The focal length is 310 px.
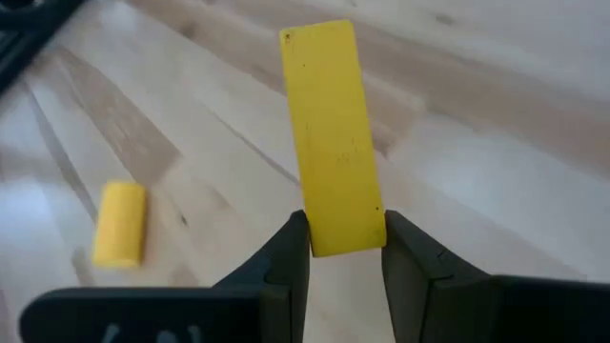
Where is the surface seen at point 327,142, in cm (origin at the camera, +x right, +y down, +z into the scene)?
(0.6, -1.0, 10.2)

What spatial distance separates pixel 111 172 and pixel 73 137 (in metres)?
0.100

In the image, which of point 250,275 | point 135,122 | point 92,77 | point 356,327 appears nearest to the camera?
point 250,275

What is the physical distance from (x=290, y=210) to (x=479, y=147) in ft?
0.383

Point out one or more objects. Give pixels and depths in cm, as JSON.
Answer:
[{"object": "yellow bar", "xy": [332, 138], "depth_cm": 10.2}]

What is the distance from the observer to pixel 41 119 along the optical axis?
395 mm

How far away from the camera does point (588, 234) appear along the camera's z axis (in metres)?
0.136

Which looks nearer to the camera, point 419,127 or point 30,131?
point 419,127

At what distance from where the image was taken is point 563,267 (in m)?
0.135

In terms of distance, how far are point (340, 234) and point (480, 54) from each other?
157 mm

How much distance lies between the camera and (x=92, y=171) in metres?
0.306

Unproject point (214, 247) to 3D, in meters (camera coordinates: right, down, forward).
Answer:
(-0.066, 0.051, 0.215)

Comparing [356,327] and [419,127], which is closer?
[356,327]

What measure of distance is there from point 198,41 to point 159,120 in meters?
0.092

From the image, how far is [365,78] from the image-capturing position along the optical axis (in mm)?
214

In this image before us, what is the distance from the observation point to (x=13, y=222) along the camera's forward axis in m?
0.333

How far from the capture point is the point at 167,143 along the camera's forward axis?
0.275 m

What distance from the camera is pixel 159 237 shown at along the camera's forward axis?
23.8 cm
